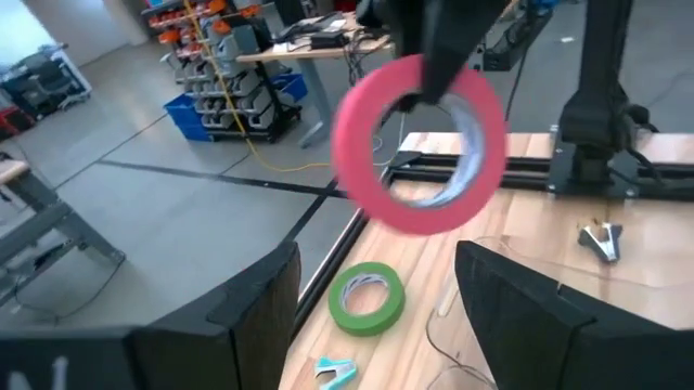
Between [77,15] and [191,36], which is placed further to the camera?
[77,15]

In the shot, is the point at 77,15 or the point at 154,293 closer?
the point at 154,293

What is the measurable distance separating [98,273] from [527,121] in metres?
3.09

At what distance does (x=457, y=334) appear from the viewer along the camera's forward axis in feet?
1.57

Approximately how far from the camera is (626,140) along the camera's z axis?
1.683 ft

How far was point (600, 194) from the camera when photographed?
1.832 feet

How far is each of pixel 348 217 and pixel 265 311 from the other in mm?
2025

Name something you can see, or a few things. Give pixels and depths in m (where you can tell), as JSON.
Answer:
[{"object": "small clip", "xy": [337, 372], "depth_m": 0.475}, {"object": "green tape ring", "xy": [367, 295]}]

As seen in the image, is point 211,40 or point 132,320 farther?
point 211,40

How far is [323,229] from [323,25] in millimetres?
1328

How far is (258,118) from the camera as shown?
3076mm

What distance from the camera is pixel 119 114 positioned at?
5.12m

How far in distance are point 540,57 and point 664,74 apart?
2.906 ft

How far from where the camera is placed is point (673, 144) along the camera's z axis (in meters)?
0.61

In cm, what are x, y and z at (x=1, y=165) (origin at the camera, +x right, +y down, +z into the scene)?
(-208.7, -19.8, 208.5)

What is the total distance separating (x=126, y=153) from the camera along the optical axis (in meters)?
4.07

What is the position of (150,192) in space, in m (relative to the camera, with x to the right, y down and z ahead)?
(-1.786, -0.054, 3.121)

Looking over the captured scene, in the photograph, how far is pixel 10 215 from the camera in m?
3.30
